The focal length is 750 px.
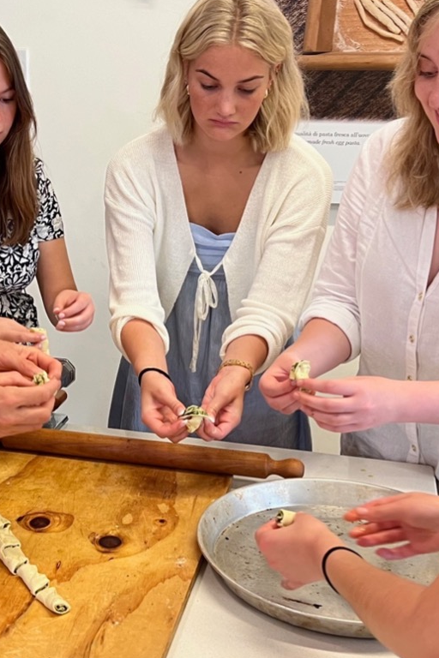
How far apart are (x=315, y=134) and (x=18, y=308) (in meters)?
1.23

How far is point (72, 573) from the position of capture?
3.51ft

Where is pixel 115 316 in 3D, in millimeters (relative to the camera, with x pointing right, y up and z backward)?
(-239, 28, -1723)

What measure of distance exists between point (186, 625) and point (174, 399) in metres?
0.57

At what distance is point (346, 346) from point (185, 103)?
2.28 feet

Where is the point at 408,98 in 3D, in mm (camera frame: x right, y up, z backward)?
(370, 449, -1497)

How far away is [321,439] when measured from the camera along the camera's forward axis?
2.96m

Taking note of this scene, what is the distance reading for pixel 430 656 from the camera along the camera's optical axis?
26.4 inches

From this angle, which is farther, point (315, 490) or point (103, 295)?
point (103, 295)

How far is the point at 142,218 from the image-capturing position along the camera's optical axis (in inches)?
70.7

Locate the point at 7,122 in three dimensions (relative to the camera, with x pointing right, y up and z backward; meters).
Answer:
(-0.52, 0.51, -1.87)

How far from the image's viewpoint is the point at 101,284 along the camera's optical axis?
9.61ft

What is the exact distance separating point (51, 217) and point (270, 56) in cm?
73

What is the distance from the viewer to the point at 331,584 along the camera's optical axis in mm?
851

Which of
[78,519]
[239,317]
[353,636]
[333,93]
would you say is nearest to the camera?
[353,636]

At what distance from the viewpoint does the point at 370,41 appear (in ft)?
8.15

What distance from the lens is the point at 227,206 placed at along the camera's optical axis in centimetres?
186

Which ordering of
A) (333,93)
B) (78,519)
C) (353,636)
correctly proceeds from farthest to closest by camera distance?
1. (333,93)
2. (78,519)
3. (353,636)

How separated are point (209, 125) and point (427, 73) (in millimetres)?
513

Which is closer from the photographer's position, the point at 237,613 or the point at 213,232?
the point at 237,613

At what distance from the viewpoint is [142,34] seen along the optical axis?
2678 millimetres

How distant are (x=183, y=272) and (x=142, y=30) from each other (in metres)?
1.24
